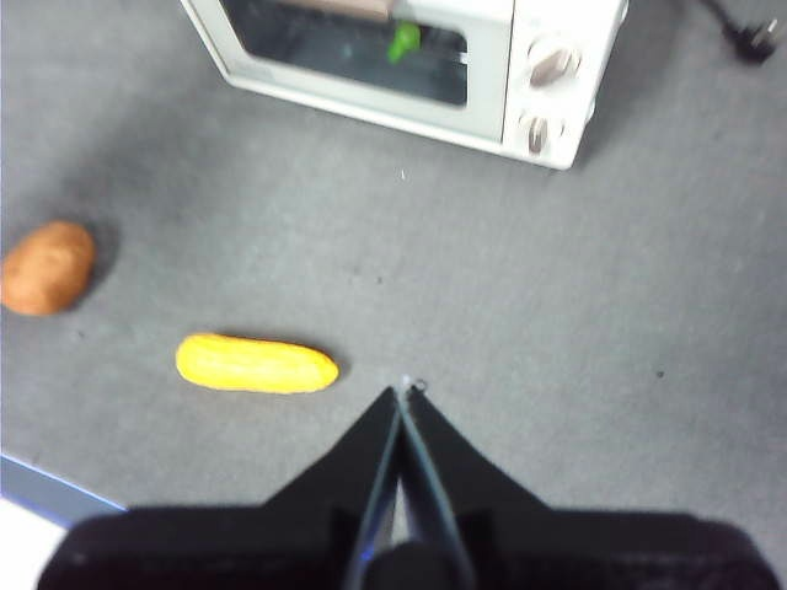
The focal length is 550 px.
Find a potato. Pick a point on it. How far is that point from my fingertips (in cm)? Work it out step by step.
Where the fingertips would meet: pixel (402, 400), depth ≈ 13.4 cm
Potato: pixel (47, 267), depth ≈ 48.5 cm
Ahead = object depth - fingertip depth = 48.5 - 13.4 = 35.1 cm
Right of the fingertips ≈ -31.0 cm
Down from the fingertips ≈ -4.8 cm
Straight-line distance = √(ahead² + right² + down²) = √(35.1² + (-31.0)² + (-4.8)²) = 47.1 cm
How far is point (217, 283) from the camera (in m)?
0.520
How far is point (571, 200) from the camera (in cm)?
51.7
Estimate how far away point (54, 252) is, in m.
0.490
